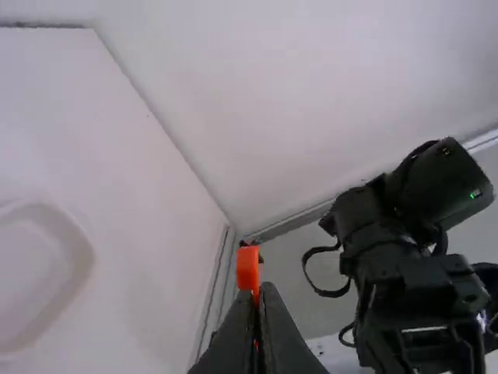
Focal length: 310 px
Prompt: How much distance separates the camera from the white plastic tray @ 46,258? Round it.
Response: Roughly 42 centimetres.

